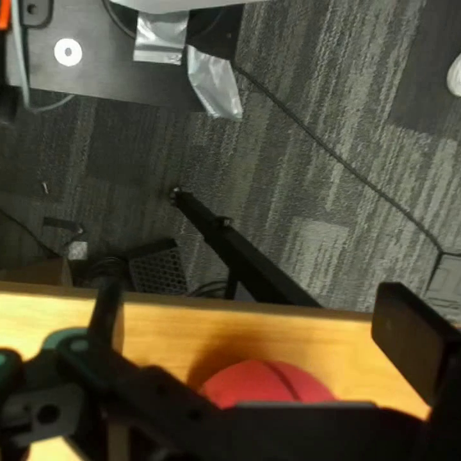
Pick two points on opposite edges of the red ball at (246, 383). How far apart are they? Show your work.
Actual size ~ 8.3 cm
Edge pixels: (202, 386), (316, 379)
Size in the image = sqrt((316 - 202)**2 + (386 - 379)**2) = 114 px
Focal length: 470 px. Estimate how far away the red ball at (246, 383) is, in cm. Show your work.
Depth = focal length * actual size / size in the image = 470 * 8.3 / 114 = 34.2 cm
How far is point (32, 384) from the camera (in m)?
0.110
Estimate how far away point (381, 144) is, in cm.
130.6
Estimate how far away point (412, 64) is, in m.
1.252
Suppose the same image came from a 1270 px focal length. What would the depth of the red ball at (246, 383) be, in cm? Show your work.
Depth = focal length * actual size / size in the image = 1270 * 8.3 / 114 = 92.5 cm
